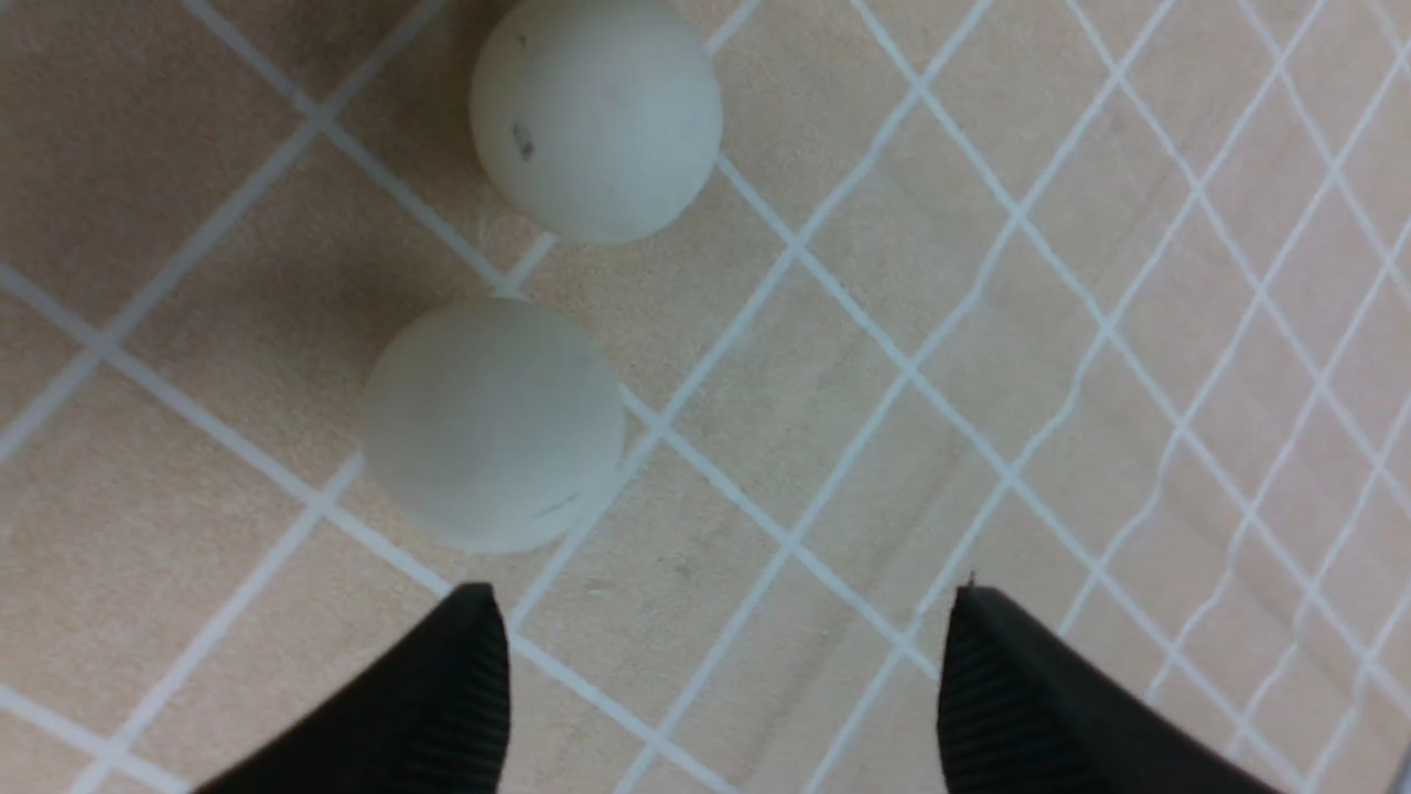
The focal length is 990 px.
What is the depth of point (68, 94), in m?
0.139
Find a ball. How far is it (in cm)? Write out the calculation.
Position in the image: (595, 89)
Edges: (471, 121), (721, 121)
Span in the image = 721 − 471 = 250 px
True span ≈ 3.7 cm
Distance = focal length × true span ÷ span in the image = 990 × 3.7 ÷ 250 = 14.7 cm
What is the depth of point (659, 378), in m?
0.183
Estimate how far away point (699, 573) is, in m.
0.188
